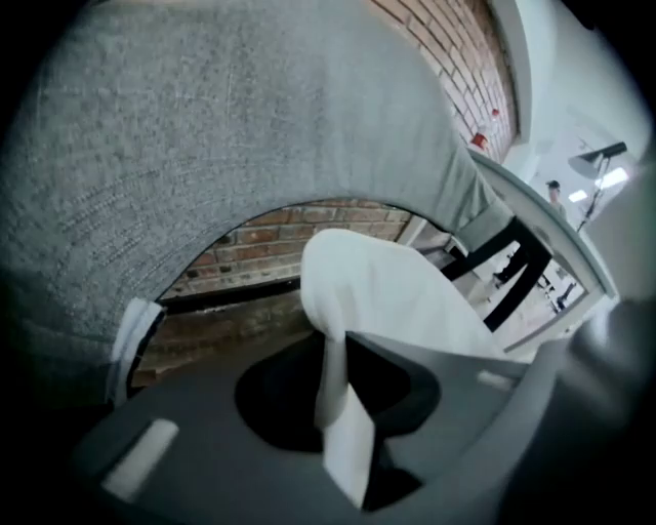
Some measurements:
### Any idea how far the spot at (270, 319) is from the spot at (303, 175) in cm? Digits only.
58.7

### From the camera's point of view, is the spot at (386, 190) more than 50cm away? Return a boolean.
false

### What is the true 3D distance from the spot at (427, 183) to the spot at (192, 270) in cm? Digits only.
60.5

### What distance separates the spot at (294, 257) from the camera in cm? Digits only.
54.5

